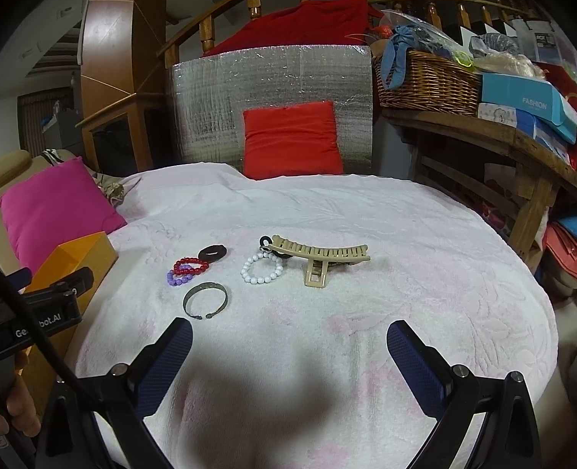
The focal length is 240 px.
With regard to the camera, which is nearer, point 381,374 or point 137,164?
point 381,374

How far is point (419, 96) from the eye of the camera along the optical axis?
0.582 meters

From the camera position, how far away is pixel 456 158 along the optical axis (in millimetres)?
796

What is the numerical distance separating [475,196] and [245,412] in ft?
3.219

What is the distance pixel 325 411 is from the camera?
16.0 cm

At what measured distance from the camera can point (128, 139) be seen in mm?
840

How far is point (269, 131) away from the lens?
3.066 feet

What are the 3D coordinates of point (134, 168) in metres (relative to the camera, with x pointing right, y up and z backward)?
(-0.736, 0.330, -0.919)

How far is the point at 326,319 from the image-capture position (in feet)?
0.811

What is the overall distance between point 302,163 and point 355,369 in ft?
2.620

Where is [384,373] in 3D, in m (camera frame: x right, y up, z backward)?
(0.093, -0.132, -0.183)

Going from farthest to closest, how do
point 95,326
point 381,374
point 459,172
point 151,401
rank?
point 459,172 > point 95,326 > point 381,374 > point 151,401

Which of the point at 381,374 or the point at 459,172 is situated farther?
the point at 459,172

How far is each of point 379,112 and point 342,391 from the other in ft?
3.786

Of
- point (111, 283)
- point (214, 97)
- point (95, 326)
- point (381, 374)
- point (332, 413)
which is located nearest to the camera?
point (332, 413)

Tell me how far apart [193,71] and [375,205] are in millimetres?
1040

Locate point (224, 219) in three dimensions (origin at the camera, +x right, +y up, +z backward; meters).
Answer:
(-0.138, 0.032, -0.497)

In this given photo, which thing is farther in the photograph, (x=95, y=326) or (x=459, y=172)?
(x=459, y=172)

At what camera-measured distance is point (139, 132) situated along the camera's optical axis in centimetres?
82.7

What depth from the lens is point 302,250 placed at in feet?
0.974

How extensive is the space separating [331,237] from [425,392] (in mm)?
330

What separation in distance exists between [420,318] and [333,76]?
41.26 inches

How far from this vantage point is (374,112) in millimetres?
974
